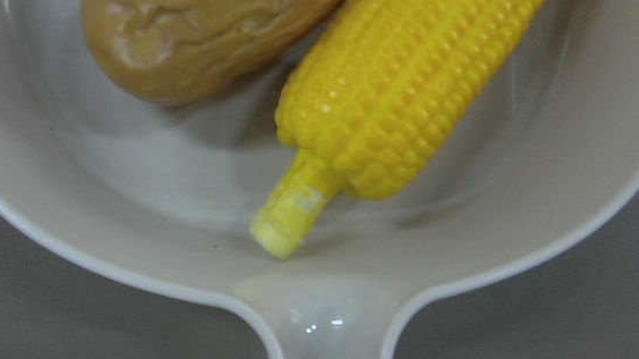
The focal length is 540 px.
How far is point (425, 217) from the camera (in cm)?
19.5
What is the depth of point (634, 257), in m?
0.213
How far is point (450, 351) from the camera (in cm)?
20.6
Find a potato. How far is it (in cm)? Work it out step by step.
Location: (191, 7)
Opposite edges: (81, 16), (325, 16)
Apparent size = 325 - 81 = 244 px
Physical size: about 6.7 cm
Depth = focal length * physical size / apparent size = 540 * 6.7 / 244 = 14.8 cm
